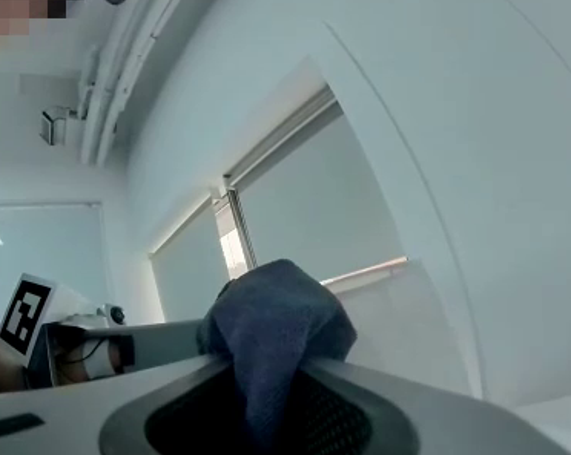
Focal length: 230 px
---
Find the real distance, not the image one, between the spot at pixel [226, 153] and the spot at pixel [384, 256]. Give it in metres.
0.782
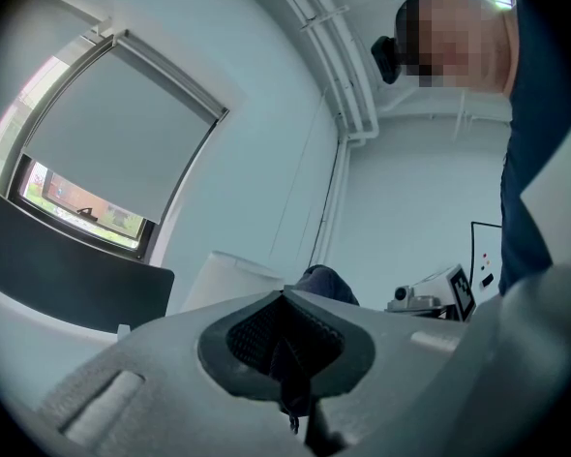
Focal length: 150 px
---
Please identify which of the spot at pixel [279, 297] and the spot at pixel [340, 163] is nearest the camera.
spot at pixel [279, 297]
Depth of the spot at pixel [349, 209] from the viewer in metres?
1.460
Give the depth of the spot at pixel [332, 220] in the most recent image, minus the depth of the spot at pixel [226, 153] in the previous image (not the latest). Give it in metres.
0.275
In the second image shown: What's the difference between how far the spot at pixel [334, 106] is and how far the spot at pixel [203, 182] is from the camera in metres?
0.786
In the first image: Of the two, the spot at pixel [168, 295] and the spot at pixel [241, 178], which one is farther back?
spot at pixel [168, 295]
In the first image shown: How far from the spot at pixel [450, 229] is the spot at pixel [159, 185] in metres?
1.591
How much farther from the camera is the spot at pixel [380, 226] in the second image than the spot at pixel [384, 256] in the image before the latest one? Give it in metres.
0.533
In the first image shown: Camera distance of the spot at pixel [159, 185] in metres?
1.440
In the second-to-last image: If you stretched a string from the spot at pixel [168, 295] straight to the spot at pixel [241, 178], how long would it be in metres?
1.307
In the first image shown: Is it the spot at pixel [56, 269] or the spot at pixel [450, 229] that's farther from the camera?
spot at pixel [56, 269]
